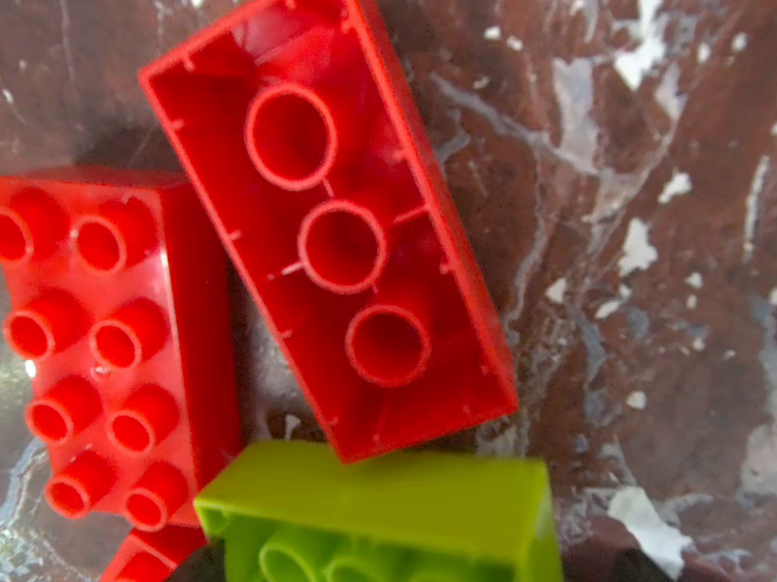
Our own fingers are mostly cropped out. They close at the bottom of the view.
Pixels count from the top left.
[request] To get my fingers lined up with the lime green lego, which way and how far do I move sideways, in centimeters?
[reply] 0.2 cm left
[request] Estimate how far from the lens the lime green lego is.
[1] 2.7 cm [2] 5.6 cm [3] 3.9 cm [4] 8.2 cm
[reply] 4
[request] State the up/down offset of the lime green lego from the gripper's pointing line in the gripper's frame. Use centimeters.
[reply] 1.3 cm up
